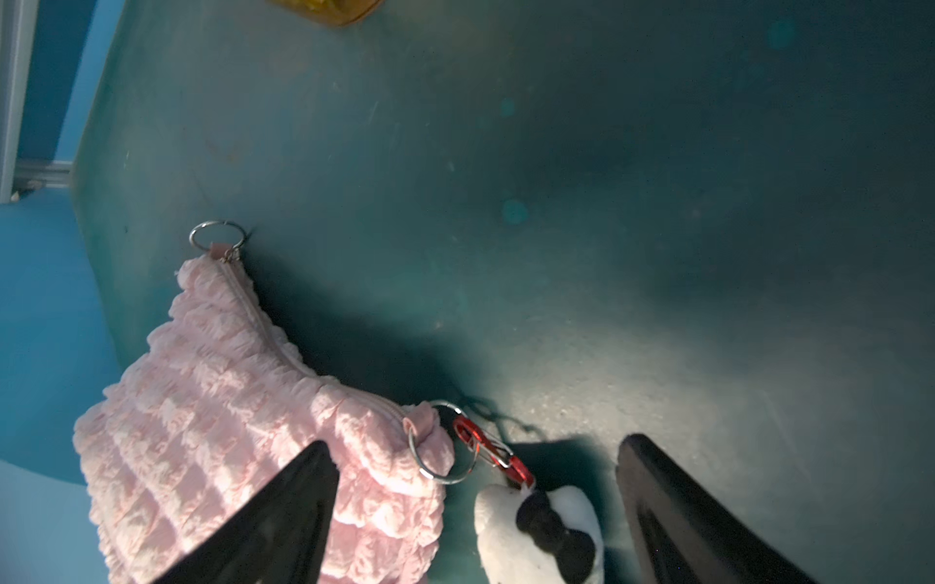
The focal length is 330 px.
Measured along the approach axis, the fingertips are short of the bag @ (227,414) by 7.8 centimetres.
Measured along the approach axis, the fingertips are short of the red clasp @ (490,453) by 5.4 centimetres.
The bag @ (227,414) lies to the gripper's left.
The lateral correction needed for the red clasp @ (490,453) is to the right.
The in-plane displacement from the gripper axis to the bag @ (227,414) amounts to 14.5 centimetres to the left and 6.8 centimetres down.
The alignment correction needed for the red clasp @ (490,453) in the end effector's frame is 1.2 centimetres to the right and 6.7 centimetres down.
